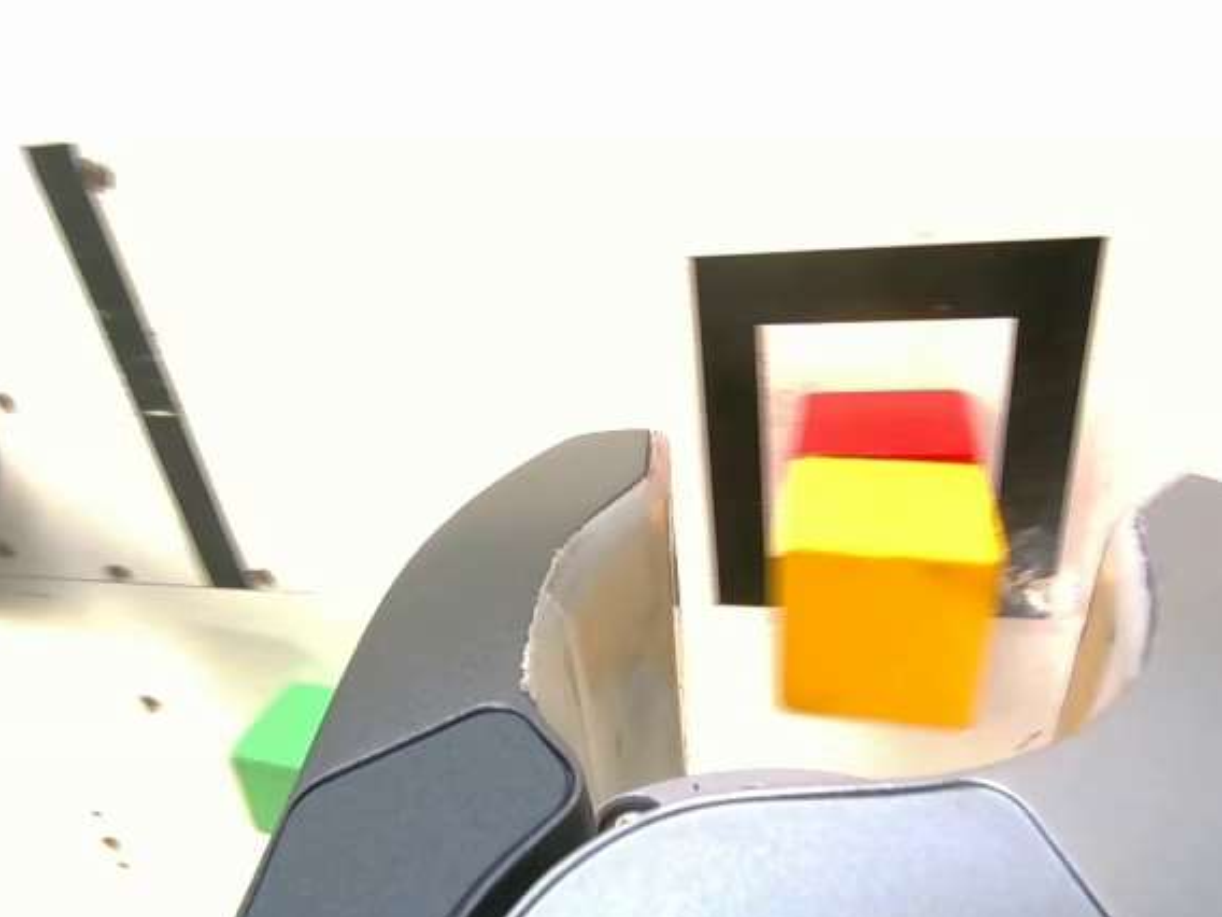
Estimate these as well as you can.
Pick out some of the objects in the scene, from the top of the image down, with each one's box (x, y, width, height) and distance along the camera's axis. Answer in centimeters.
- red cube: [794, 390, 187, 73], 20.1 cm
- yellow cube: [772, 458, 233, 270], 16.2 cm
- green cube: [232, 682, 101, 151], 28.9 cm

